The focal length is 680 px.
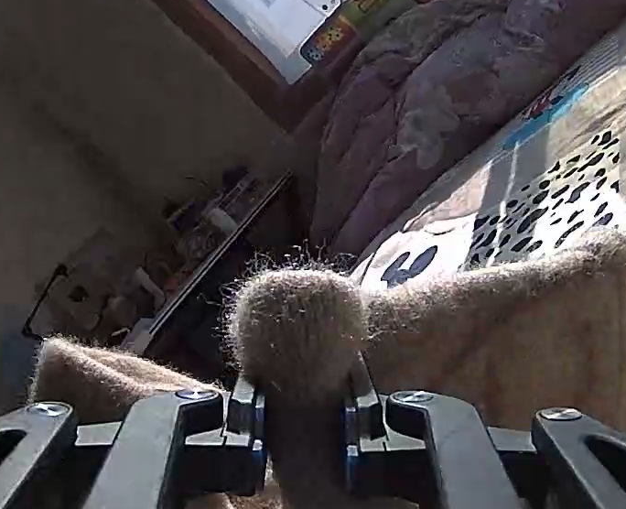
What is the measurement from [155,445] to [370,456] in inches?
1.23

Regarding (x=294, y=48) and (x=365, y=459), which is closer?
(x=365, y=459)

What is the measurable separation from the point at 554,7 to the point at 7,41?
1894mm

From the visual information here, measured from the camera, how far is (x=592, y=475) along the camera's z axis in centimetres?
7.3

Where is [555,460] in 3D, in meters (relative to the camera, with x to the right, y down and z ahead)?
(0.030, 0.026, 0.080)

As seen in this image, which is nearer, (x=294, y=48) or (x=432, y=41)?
(x=432, y=41)

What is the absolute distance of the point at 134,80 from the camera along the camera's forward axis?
6.855ft

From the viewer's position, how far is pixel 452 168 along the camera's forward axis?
1.325 meters

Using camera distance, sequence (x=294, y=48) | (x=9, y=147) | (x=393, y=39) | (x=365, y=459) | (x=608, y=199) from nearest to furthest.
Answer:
(x=365, y=459)
(x=608, y=199)
(x=393, y=39)
(x=294, y=48)
(x=9, y=147)

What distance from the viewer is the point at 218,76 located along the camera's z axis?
6.446 feet

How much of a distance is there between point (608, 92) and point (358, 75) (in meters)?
0.801

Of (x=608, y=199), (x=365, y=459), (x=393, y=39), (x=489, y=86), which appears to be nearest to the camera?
(x=365, y=459)

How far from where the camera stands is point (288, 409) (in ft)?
0.400

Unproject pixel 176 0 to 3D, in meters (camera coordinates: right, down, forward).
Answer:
(-0.400, -0.738, 1.877)

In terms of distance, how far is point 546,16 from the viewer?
1192mm

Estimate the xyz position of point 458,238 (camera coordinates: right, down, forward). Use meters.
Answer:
(0.209, -0.022, 0.977)

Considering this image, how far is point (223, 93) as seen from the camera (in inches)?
78.31

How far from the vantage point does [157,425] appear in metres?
0.089

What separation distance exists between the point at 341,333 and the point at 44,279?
208.1 cm

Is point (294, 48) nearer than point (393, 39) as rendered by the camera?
No

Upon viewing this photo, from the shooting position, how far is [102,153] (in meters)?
2.314

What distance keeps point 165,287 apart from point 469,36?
1.142m

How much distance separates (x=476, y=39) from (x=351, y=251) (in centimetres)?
54.3
